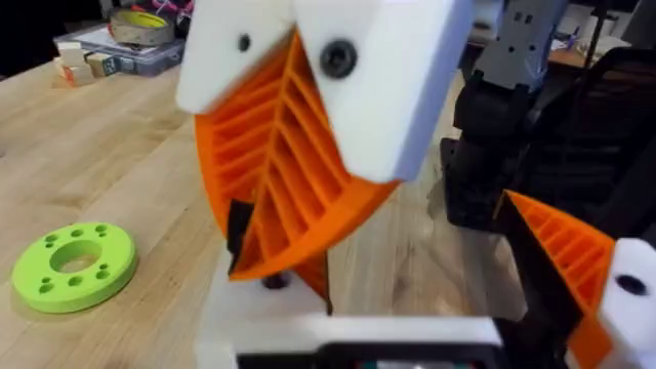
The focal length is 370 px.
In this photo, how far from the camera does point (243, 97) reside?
0.145 meters

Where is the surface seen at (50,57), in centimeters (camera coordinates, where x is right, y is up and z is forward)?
(-160.9, 76.4, 218.6)

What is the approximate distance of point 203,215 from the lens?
0.398m

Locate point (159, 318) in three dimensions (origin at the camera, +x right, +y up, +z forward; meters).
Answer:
(-0.133, -0.104, 0.299)

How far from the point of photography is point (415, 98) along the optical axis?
4.06 inches

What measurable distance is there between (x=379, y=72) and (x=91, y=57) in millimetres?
688

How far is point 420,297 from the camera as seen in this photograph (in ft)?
1.133

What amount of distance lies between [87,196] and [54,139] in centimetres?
13.7

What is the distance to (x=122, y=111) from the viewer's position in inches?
21.95

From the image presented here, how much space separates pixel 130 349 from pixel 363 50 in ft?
0.916

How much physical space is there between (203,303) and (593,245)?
27.7 cm

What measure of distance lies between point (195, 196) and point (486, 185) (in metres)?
0.356

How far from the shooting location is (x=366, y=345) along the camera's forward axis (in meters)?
0.080

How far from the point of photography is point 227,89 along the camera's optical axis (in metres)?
0.143

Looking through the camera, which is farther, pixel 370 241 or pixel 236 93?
pixel 370 241

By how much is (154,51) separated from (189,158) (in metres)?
0.308

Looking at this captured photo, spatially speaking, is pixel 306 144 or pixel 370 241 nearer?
pixel 306 144

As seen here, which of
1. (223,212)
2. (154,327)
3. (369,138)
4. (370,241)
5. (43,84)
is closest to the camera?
(369,138)

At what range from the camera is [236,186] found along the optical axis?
15.5cm

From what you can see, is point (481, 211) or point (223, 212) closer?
point (223, 212)

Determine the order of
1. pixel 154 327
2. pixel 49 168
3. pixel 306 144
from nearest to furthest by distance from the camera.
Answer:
1. pixel 306 144
2. pixel 154 327
3. pixel 49 168

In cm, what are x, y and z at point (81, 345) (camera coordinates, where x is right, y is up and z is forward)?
(-18.0, -11.6, 27.5)

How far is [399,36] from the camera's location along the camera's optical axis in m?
0.104
